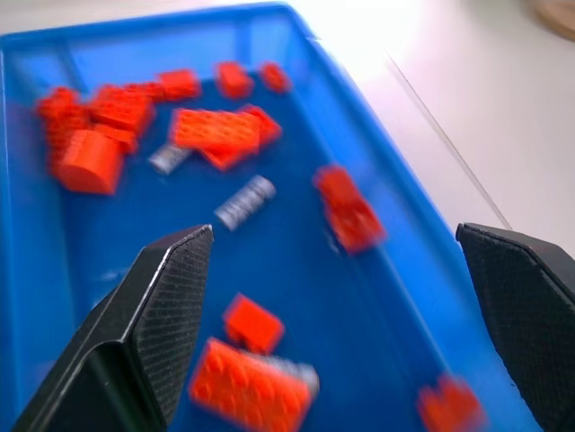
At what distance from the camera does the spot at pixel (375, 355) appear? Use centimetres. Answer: 21.3 cm
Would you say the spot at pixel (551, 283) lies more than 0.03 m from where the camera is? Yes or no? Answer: yes
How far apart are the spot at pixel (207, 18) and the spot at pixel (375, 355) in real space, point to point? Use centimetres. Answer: 27.5 cm
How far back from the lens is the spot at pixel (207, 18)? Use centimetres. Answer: 28.0 cm
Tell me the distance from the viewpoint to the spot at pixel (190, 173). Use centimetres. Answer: 26.2 cm
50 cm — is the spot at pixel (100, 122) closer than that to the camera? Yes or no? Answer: yes
